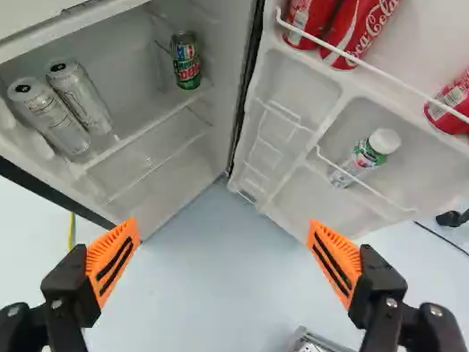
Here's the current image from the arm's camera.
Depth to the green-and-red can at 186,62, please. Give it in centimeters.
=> Around 48.4 cm
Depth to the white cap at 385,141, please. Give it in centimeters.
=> Around 32.6 cm
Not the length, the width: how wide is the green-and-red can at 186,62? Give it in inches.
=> Around 2.5 in
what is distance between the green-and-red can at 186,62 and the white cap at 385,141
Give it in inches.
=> Around 16.5 in
